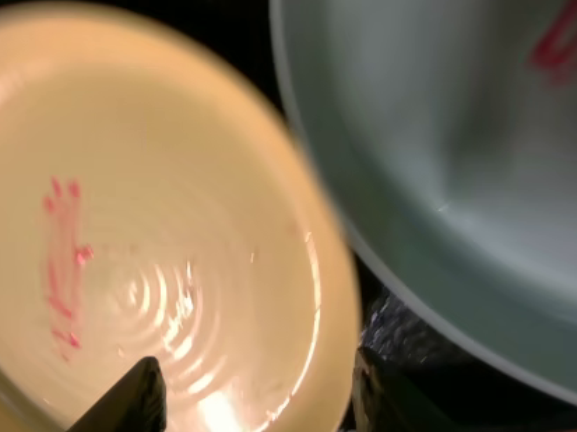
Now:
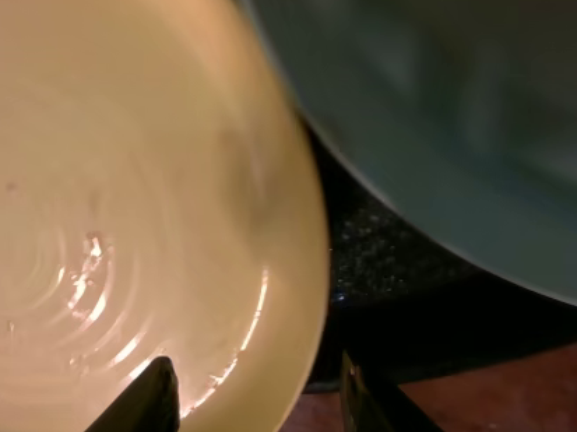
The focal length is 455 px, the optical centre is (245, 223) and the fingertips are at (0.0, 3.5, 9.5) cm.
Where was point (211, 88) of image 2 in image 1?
[279, 196]
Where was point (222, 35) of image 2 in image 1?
[289, 159]
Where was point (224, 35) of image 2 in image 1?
[289, 159]
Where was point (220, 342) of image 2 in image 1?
[277, 385]
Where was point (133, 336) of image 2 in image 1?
[209, 371]
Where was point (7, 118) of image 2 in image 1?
[133, 204]
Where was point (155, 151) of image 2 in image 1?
[236, 236]
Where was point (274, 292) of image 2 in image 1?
[319, 352]
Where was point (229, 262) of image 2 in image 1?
[289, 323]
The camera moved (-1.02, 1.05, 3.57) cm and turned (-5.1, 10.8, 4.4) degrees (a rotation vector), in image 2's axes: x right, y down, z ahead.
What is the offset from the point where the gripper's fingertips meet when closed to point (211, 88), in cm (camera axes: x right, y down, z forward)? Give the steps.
Same point in image 1: (279, 196)
Lens distortion: small
Without the rotation = (279, 196) rotated by (5.1, -10.8, -4.4) degrees = (189, 156)
Shift in y = 156 - 88 = 68 px
Pixels from centre = 156 - 223 = -67 px
Depth = (focal length * move down - pixels from centre * move ahead) / shift = (455 * 1.05 - (-67) * 3.57) / 68 = (477.75 - (-239.19)) / 68 = 716.94 / 68 = 10.5 cm
Right of the camera = (x - centre x) * depth / focal length = (211 - 245) * 10.5 / 455 = -0.8 cm
Down from the camera = (y - centre y) * depth / focal length = (88 - 223) * 10.5 / 455 = -3.1 cm
Offset = (right, down, depth) - fingertips = (-0.8, -3.1, 10.5) - (0.0, 3.5, 9.5) = (-0.8, -6.6, 1.0) cm
Between the fingers? no
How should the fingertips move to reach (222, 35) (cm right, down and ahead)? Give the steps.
Same point in image 1: (289, 159)
Lens distortion: small
Without the rotation = (289, 159) rotated by (5.1, -10.8, -4.4) degrees = (196, 117)
Shift in y = 117 - 35 = 82 px
Pixels from centre = 117 - 223 = -106 px
Depth = (focal length * move down - pixels from centre * move ahead) / shift = (455 * 1.05 - (-106) * 3.57) / 82 = (477.75 - (-378.42)) / 82 = 856.17 / 82 = 10.4 cm
Right of the camera = (x - centre x) * depth / focal length = (222 - 245) * 10.4 / 455 = -0.5 cm
Down from the camera = (y - centre y) * depth / focal length = (35 - 223) * 10.4 / 455 = -4.3 cm
Offset = (right, down, depth) - fingertips = (-0.5, -4.3, 10.4) - (0.0, 3.5, 9.5) = (-0.5, -7.8, 0.9) cm
Between the fingers? no
